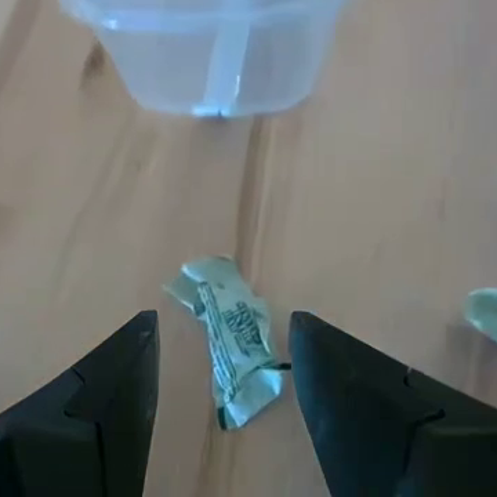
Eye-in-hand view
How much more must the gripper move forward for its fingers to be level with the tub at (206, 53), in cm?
3.8

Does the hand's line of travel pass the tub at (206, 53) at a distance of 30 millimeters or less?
Nope.

